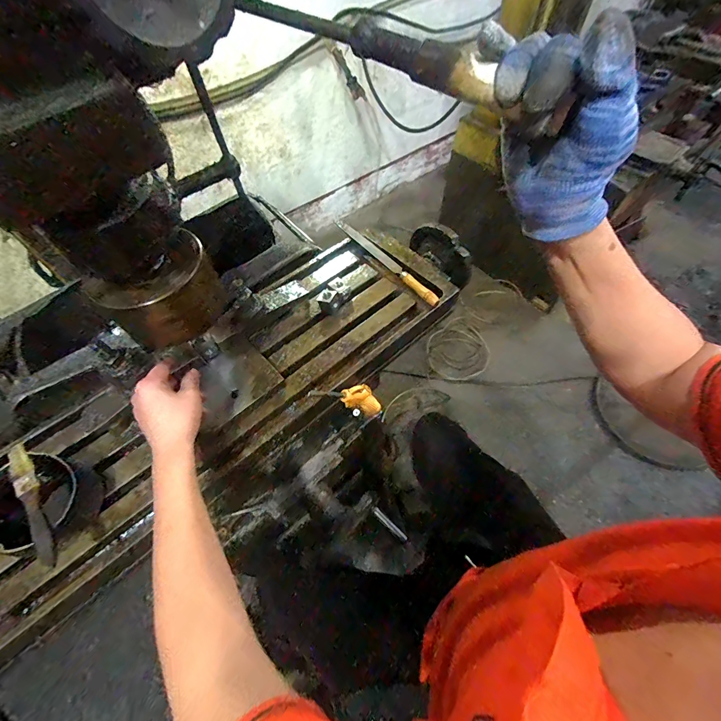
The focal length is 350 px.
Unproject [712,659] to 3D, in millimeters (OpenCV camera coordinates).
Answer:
(158, 134, 157)

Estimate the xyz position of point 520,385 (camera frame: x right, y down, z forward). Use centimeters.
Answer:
(65.7, 10.2, 143.3)

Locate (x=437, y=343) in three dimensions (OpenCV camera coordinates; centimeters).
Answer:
(32.8, -7.3, 148.1)

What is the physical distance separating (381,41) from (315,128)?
442mm

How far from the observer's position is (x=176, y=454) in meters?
0.35

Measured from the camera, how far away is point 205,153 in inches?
54.63

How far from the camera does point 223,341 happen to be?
520 mm

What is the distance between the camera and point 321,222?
6.683 feet

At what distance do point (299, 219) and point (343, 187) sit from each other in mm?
331

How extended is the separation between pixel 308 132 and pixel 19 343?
1511 mm

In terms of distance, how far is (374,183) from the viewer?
2.07 metres

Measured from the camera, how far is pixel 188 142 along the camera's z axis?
135.3 centimetres

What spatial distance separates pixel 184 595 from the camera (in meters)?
0.27

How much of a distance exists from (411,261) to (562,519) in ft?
3.57

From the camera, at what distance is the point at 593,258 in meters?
0.27

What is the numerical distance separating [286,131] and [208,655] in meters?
1.80

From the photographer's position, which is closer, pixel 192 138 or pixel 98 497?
pixel 98 497

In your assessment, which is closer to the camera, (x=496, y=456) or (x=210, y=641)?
(x=210, y=641)

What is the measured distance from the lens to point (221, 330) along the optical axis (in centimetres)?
51.9

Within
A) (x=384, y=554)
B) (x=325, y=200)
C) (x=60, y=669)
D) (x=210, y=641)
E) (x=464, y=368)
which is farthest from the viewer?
(x=325, y=200)

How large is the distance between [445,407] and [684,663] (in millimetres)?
1277

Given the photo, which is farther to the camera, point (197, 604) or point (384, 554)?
point (384, 554)

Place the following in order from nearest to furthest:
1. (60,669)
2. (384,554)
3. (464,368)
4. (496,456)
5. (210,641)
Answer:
(210,641), (60,669), (384,554), (496,456), (464,368)
